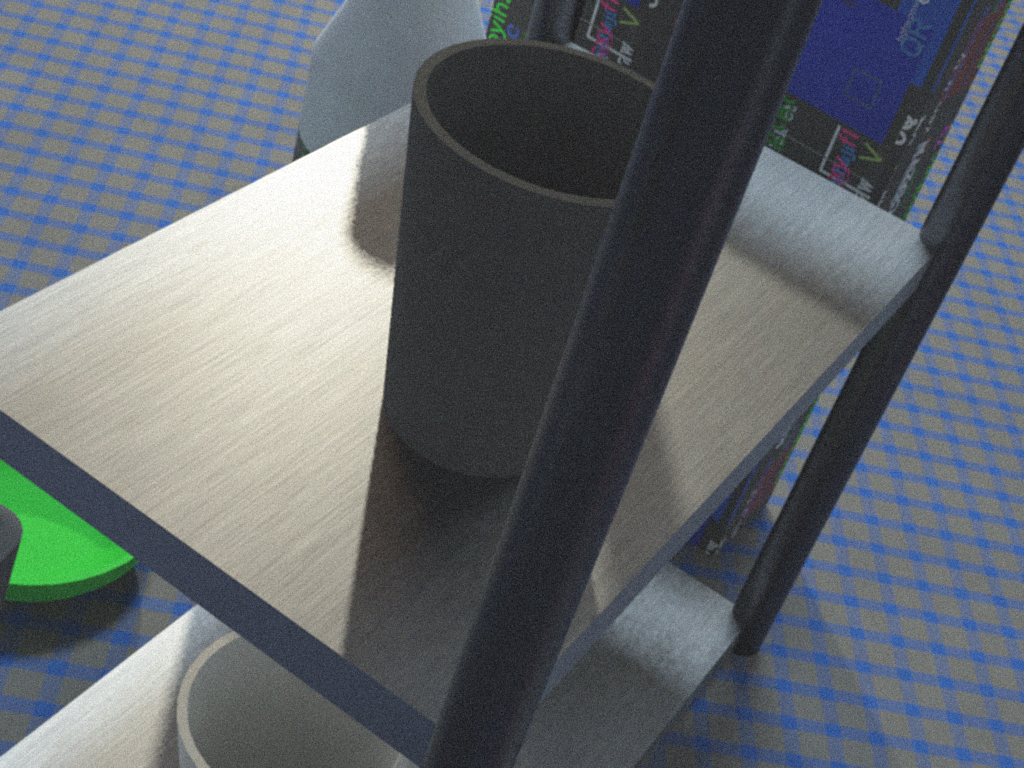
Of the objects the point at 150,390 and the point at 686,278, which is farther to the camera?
the point at 150,390

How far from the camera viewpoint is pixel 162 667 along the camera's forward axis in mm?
588

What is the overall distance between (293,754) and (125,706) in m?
0.072

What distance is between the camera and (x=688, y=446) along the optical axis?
1.428 feet

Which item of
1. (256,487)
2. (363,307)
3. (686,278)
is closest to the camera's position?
(686,278)

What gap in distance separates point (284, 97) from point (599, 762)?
1.668 feet

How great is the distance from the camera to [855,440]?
60.8cm

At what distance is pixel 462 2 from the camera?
0.603m

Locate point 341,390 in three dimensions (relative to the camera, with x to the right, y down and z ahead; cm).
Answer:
(-4.6, 0.2, 41.7)

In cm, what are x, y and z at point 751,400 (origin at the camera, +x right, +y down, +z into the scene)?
(7.1, 0.5, 45.9)

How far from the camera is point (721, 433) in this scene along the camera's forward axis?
0.443 metres

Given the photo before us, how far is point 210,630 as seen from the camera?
1.991 ft

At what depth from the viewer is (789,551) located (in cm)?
64.8

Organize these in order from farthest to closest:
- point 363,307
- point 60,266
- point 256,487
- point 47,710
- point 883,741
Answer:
1. point 60,266
2. point 883,741
3. point 47,710
4. point 363,307
5. point 256,487

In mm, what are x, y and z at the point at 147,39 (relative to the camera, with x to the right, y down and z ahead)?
(-228, -215, 968)

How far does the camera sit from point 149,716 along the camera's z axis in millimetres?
570

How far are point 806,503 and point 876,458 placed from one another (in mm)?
206

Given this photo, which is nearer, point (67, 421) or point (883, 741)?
point (67, 421)

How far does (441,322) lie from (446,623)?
0.072 metres

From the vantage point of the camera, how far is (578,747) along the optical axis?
1.993ft

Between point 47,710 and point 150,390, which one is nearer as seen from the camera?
point 150,390

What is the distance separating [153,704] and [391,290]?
0.212 metres

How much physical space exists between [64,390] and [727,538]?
0.414 metres
